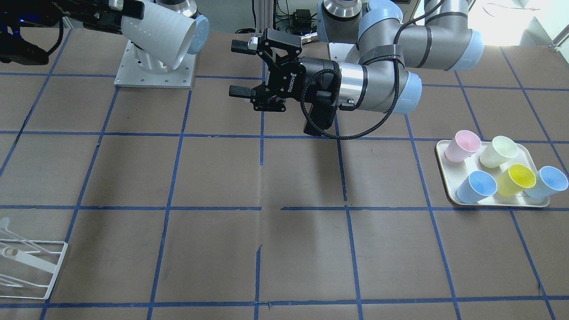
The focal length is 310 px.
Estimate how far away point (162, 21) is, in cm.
42.4
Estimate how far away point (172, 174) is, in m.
0.894
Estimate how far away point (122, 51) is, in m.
1.113
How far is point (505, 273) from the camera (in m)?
0.795
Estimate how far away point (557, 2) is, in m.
2.285
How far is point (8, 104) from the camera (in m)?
0.988
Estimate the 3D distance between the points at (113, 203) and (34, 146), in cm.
32.3
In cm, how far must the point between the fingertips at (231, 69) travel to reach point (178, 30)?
10.5
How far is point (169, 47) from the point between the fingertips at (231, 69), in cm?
10.6
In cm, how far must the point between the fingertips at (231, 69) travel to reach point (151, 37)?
12.7
